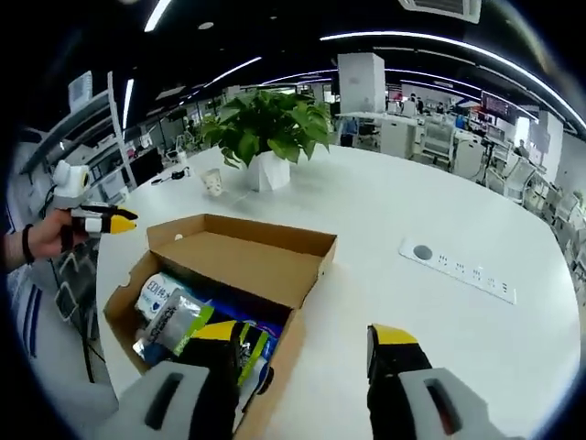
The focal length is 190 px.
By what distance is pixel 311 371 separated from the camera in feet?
0.635

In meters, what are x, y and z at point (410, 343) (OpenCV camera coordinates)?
(0.051, 0.051, 0.072)

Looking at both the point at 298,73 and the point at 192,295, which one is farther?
the point at 298,73

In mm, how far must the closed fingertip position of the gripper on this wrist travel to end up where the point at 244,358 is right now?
98

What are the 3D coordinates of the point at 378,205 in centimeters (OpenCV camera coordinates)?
(18.9, -7.5, 45.7)

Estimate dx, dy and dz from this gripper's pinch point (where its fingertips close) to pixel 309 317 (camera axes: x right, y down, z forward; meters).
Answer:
(-0.003, 0.060, 0.127)

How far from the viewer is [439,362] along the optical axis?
0.167 m

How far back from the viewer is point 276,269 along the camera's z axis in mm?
257

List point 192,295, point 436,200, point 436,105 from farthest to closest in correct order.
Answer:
point 436,105, point 436,200, point 192,295

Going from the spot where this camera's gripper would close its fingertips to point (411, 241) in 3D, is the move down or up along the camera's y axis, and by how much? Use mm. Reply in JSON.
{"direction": "up", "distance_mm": 44}

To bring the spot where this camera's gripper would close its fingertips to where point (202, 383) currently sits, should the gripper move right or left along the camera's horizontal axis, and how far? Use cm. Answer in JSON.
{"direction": "left", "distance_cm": 4.6}

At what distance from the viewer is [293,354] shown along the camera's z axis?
0.595 ft

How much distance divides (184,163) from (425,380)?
5.039 feet

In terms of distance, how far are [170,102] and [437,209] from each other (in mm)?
6961

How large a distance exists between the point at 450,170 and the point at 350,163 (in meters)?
2.574

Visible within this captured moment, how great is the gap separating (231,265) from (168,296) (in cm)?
11.0

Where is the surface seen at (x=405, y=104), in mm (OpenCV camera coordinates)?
(2671, -3458, 3673)

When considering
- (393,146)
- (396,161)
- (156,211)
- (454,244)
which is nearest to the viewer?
(454,244)

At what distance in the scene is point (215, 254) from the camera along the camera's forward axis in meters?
0.285

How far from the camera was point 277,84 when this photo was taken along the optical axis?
15.966 ft

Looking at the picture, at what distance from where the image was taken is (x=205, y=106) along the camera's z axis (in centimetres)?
460.8

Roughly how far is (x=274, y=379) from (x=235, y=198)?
1.705 ft

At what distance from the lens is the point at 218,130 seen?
0.421m

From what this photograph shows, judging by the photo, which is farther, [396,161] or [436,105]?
[436,105]

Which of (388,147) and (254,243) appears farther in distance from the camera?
(388,147)

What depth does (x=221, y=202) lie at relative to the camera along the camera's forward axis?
552mm

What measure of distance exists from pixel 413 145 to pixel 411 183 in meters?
2.766
